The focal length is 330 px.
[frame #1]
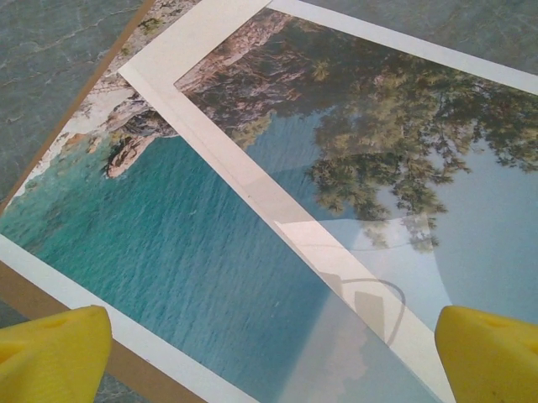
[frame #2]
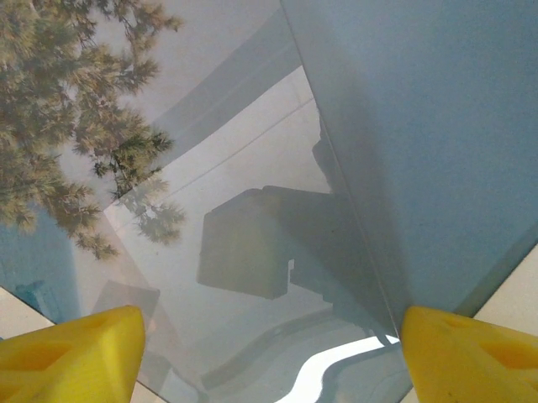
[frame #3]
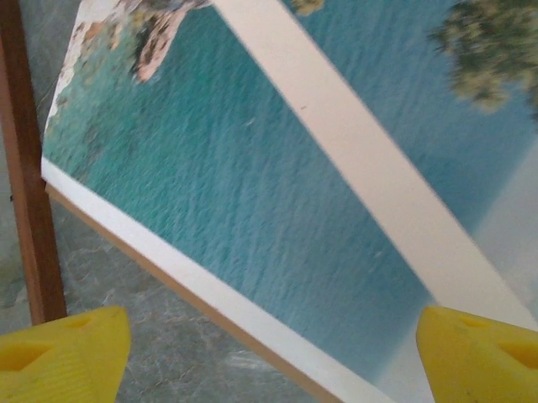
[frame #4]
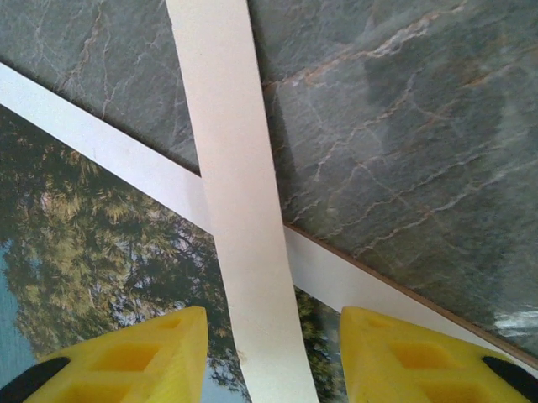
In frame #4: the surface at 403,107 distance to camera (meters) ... 0.079
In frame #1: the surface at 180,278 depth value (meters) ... 0.223
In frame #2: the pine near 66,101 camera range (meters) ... 0.106
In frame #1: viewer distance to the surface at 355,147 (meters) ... 0.234
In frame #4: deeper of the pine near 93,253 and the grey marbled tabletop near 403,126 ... pine
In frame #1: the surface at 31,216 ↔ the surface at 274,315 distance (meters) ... 0.201
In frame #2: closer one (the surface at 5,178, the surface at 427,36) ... surface at 427,36
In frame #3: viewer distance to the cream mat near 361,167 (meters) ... 0.143
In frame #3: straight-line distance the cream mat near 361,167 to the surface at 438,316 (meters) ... 0.074
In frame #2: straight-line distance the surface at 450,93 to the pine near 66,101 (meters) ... 0.113
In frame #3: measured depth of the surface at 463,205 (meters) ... 0.129
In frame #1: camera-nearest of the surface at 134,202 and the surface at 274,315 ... surface at 274,315
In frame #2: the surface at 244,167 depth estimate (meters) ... 0.094
